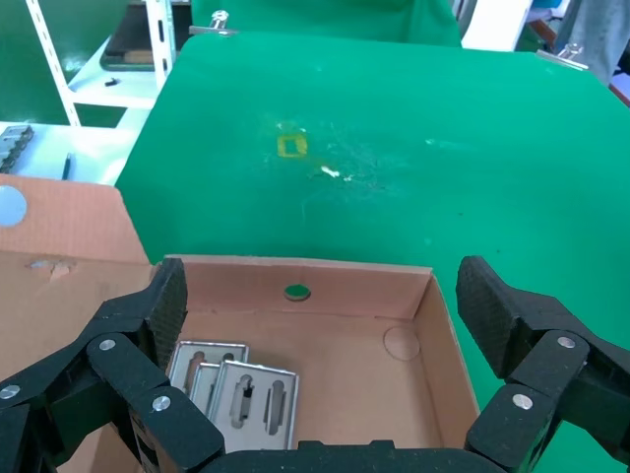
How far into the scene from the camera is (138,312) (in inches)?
4.61

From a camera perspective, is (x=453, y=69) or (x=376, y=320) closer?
(x=376, y=320)

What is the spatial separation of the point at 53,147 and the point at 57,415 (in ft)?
2.077

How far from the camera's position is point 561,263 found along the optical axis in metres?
0.373

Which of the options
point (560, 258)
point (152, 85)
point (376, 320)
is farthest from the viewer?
point (152, 85)

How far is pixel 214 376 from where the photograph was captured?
0.255 metres

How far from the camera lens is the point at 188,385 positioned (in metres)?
0.253

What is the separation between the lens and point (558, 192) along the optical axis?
0.442 metres

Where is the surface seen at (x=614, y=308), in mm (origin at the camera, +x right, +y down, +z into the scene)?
(233, 56, 344)

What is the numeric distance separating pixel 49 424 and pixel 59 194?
0.629 feet

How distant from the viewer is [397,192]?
41.5cm

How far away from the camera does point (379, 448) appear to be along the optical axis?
73mm

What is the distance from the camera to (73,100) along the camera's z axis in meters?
1.381

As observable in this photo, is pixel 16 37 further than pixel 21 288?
Yes

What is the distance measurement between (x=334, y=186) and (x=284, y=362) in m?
0.190

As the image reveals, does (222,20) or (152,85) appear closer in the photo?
(222,20)

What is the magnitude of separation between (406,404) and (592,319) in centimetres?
17.2

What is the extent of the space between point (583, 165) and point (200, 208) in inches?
16.23

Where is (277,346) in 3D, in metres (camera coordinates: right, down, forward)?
(-0.026, 0.073, 0.283)

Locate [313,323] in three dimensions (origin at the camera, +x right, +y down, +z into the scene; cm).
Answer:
(-0.1, 6.1, 29.9)

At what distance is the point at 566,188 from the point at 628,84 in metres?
2.181

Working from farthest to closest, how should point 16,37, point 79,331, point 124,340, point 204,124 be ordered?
point 16,37 → point 204,124 → point 79,331 → point 124,340

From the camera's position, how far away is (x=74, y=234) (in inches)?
9.87
